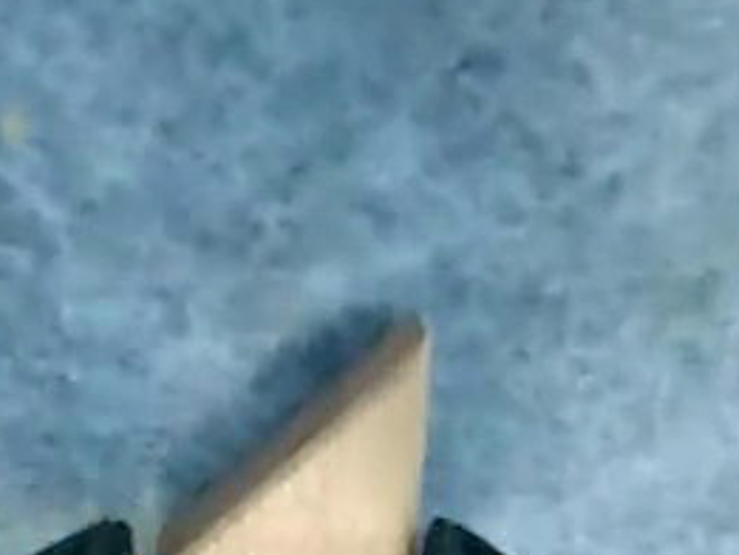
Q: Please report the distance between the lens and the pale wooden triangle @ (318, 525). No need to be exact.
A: 12 centimetres
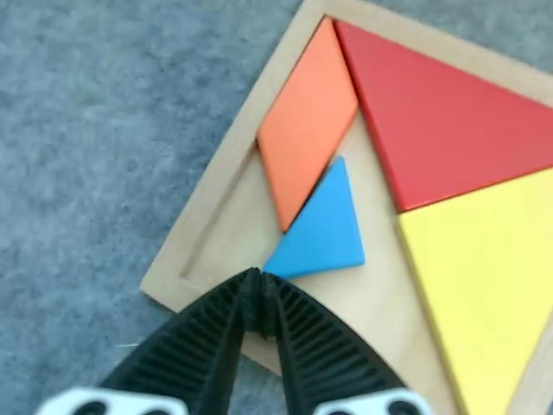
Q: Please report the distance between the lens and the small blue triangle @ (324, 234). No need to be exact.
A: 12 centimetres
